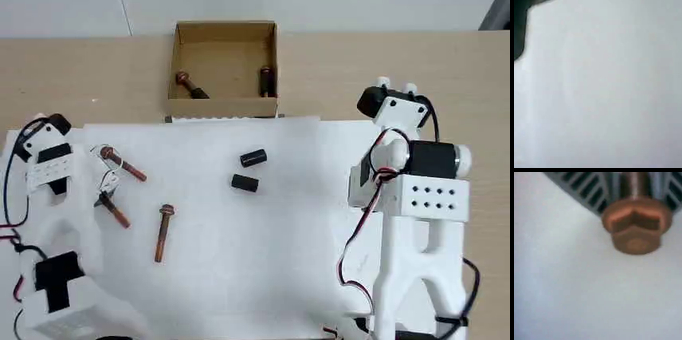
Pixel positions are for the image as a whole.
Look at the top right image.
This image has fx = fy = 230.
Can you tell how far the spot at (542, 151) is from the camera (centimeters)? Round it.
27
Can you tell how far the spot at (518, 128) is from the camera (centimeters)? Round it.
26
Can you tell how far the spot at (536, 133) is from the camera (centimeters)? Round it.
26
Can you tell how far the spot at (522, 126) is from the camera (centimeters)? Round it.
26
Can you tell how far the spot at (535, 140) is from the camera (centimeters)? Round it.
26
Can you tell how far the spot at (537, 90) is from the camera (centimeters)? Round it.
25
